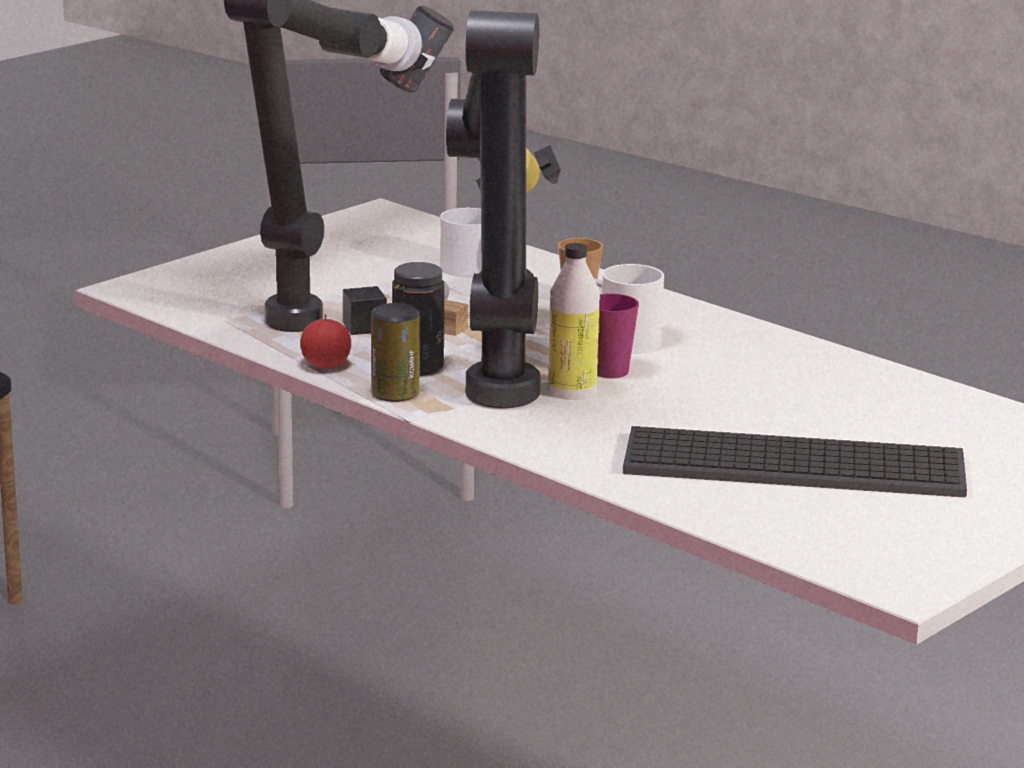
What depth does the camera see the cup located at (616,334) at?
Roughly 11.3 feet from the viewpoint.
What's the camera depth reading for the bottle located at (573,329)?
Approximately 11.0 feet.
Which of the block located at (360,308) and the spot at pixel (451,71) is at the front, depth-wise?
The block located at (360,308) is the nearer one.
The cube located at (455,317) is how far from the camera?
I'd say 11.8 feet.
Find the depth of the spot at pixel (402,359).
It's about 11.0 feet away.
